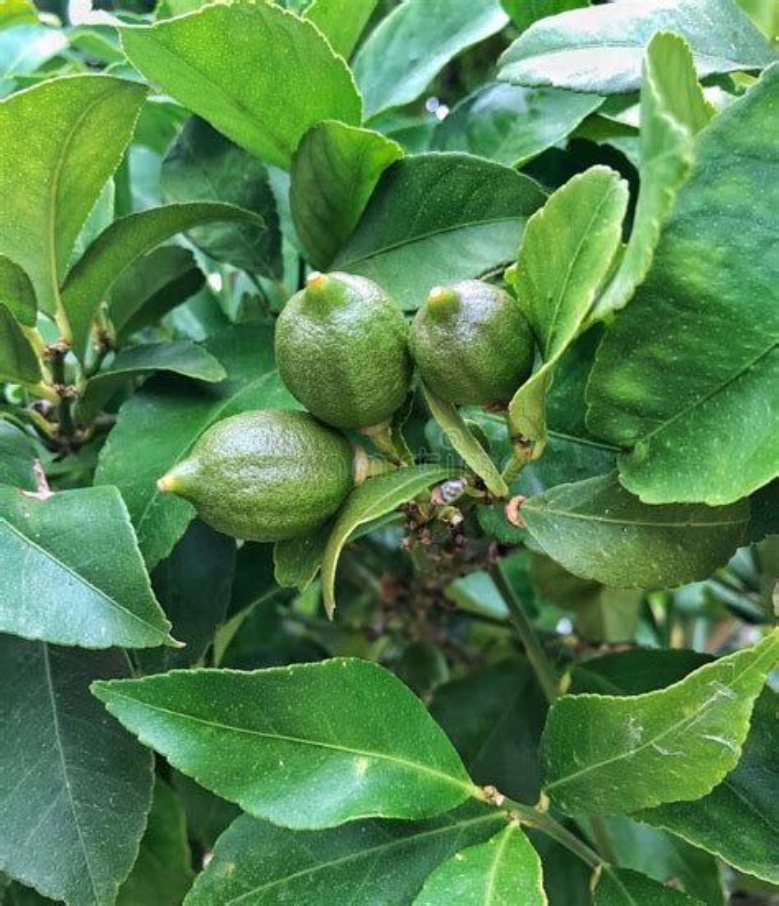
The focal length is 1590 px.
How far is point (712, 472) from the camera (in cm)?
33.7
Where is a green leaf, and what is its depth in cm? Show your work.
Location: (299, 740)
Edges: (96, 694), (467, 776)
Size in the image = √((467 − 96)² + (776 − 694)²) = 380 px
Real size ≈ 8.5 cm
Depth = focal length × real size ÷ size in the image = 1590 × 8.5 ÷ 380 = 35.6 cm
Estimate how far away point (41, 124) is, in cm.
38.1
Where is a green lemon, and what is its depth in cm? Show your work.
Location: (265, 474)
Edges: (158, 484), (354, 467)
Size in the image = √((354 − 158)² + (484 − 467)²) = 197 px
Real size ≈ 4.4 cm
Depth = focal length × real size ÷ size in the image = 1590 × 4.4 ÷ 197 = 35.5 cm
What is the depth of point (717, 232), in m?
0.330
